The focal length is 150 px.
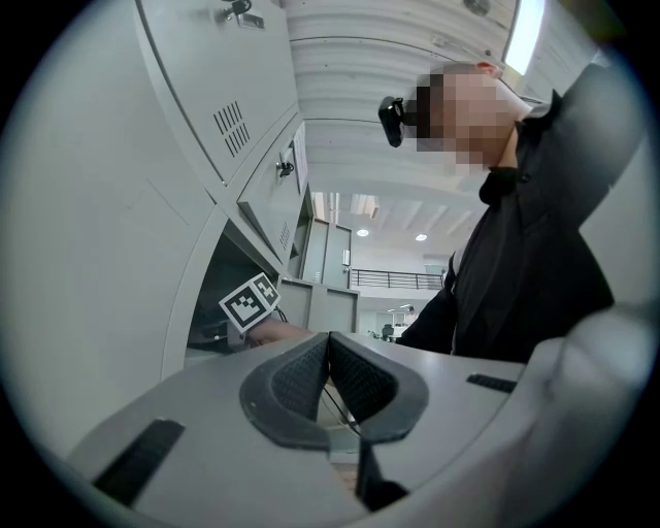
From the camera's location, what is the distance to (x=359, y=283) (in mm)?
6229

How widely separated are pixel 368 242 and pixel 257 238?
20.505 ft

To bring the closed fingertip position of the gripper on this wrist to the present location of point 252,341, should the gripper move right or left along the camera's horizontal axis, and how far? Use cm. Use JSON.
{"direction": "left", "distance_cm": 13.8}

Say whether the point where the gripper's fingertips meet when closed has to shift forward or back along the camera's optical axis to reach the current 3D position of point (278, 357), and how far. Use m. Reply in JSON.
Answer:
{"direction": "back", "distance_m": 0.038}

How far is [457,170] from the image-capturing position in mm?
1420

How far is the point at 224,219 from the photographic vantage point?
0.603 feet

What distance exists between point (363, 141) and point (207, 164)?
169.4cm

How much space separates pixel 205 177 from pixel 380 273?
6.543 meters

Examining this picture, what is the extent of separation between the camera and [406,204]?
4.357 metres

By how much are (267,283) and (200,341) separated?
17.2 centimetres

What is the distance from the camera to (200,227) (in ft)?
0.474

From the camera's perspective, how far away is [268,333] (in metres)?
0.241

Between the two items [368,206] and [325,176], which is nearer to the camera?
[325,176]

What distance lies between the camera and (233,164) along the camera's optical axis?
0.594 ft

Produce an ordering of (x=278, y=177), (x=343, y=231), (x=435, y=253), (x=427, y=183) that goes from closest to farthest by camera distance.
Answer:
(x=278, y=177), (x=343, y=231), (x=427, y=183), (x=435, y=253)

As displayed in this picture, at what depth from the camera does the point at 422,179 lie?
1492 millimetres

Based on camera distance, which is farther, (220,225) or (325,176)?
(325,176)

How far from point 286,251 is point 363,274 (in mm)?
6062

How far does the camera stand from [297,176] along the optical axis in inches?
17.92

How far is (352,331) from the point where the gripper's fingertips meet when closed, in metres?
0.378

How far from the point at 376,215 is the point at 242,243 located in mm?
5212

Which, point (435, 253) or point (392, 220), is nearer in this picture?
point (392, 220)

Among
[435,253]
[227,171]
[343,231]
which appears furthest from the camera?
[435,253]

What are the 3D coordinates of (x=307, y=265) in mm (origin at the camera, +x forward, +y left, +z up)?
(770, 106, -19)

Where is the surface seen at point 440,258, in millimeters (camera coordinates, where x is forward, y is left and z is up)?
(5951, -4884, 153)

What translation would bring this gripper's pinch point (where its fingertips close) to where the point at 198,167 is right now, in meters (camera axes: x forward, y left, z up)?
(0.014, 0.150, 0.156)

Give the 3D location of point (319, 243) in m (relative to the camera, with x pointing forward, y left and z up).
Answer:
(0.828, 0.053, 0.097)
